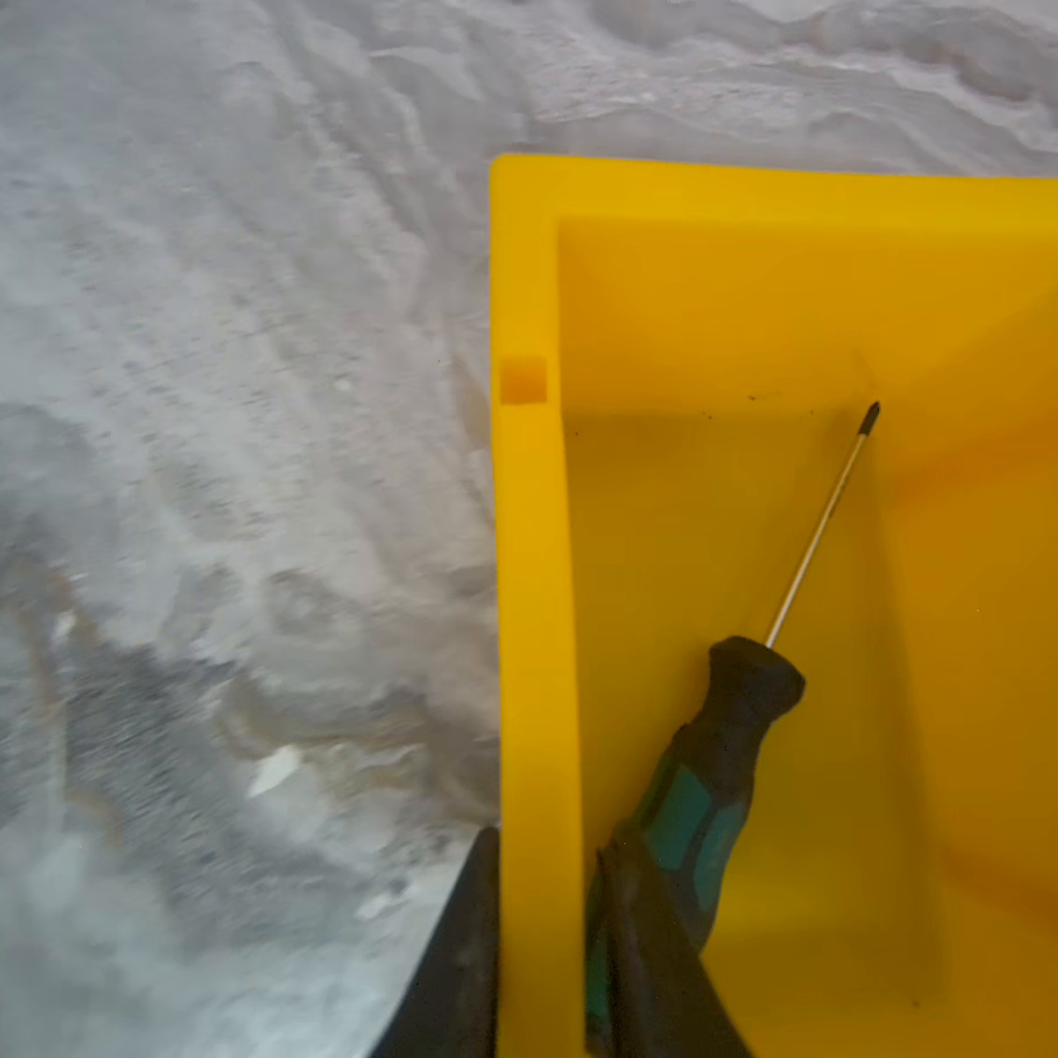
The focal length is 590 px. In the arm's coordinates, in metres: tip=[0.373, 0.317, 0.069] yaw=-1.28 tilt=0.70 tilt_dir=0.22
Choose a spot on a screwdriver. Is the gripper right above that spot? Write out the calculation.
Screwdriver: at (694, 809)
Spot straight below the gripper: (555, 857)
Error right in the picture ~ 0.030 m
Error up in the picture ~ 0.002 m
Picture right, in the arm's axes = (cos(yaw), sin(yaw)) = (cos(-1.28), sin(-1.28)) = (0.287, -0.958)
Picture up, in the arm's axes = (-sin(yaw), cos(yaw)) = (0.958, 0.287)
Move = error right * picture right + error up * picture up = 0.030 * (0.287, -0.958) + 0.002 * (0.958, 0.287) = (0.011, -0.028) m
Target = tip + move = (0.373, 0.317) + (0.011, -0.028) = (0.384, 0.289) m
Distance to move = sqrt(0.011**2 + (-0.028)**2) = 0.030 m
Lined up (within 0.02 m)? 0.030 >= 0.02, so no
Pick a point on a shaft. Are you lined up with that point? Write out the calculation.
Shaft: at (870, 416)
Spot straight below the gripper: (555, 857)
Error right in the picture ~ 0.086 m
Error up in the picture ~ 0.087 m
Picture right, in the arm's axes = (cos(yaw), sin(yaw)) = (cos(-1.28), sin(-1.28)) = (0.287, -0.958)
Picture up, in the arm's axes = (-sin(yaw), cos(yaw)) = (0.958, 0.287)
Move = error right * picture right + error up * picture up = 0.086 * (0.287, -0.958) + 0.087 * (0.958, 0.287) = (0.108, -0.057) m
Target = tip + move = (0.373, 0.317) + (0.108, -0.057) = (0.481, 0.260) m
Distance to move = sqrt(0.108**2 + (-0.057)**2) = 0.122 m
Lined up (within 0.02 m)? 0.122 >= 0.02, so no
